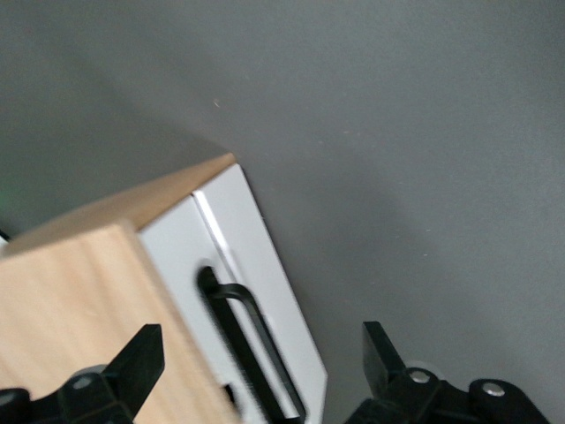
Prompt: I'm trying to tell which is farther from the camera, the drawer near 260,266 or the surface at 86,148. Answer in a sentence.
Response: Between the drawer near 260,266 and the surface at 86,148, the more distant from the lens is the surface at 86,148.

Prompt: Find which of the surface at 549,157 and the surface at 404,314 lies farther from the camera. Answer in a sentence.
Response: Comparing the surface at 549,157 with the surface at 404,314, the object at greater depth is the surface at 404,314.

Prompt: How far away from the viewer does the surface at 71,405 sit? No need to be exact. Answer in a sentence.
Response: Along the camera's viewing axis, the surface at 71,405 is 9 cm out.

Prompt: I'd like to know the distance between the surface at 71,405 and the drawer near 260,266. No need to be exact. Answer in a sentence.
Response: distance from the surface at 71,405 to the drawer near 260,266 is roughly 29 cm

